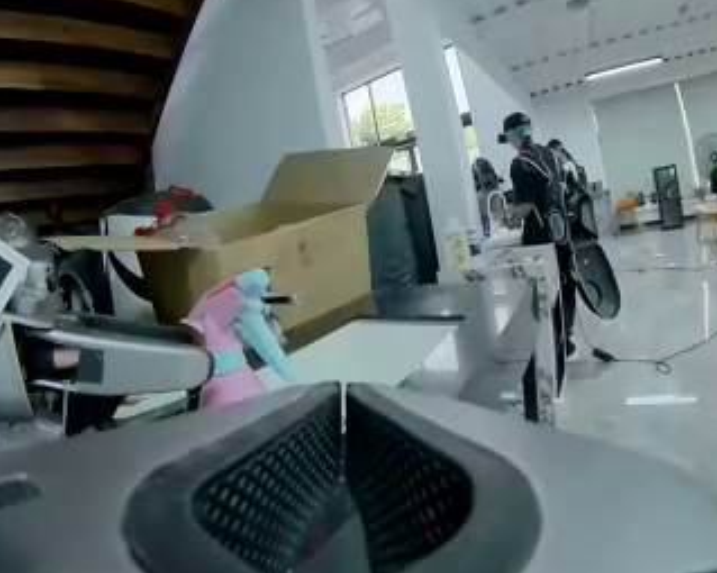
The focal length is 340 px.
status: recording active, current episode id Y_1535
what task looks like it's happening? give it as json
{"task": "possibly handling a pink and light blue item near an open cardboard box", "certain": false}

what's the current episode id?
the current episode id is Y_1535.

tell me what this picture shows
it's a wrist or gripper camera view of a bright room with a shiny floor, where a pink and light blue item sits in front of an open cardboard box and a person in dark clothes stands in the background.

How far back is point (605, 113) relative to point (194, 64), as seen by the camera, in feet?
6.7 feet

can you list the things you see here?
there's an open cardboard box, a pink and light blue cloth-like item, a gray arm-like part, a table, a person in a cap, wooden stairs, windows and some cables on the floor.

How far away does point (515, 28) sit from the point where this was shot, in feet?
7.9 feet

